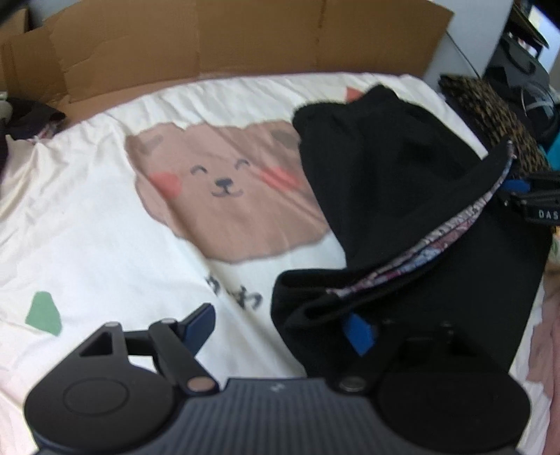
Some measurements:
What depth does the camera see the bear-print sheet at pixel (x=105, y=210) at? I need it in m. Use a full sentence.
The bear-print sheet at pixel (x=105, y=210) appears at a camera distance of 0.198 meters.
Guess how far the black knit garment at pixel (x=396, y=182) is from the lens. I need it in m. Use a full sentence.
From the lens, the black knit garment at pixel (x=396, y=182) is about 0.207 meters away.
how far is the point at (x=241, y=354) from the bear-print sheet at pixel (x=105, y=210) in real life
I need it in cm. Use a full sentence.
Measured point to point, the bear-print sheet at pixel (x=105, y=210) and the point at (x=241, y=354) are 17.5 centimeters apart.
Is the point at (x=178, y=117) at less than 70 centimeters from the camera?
yes
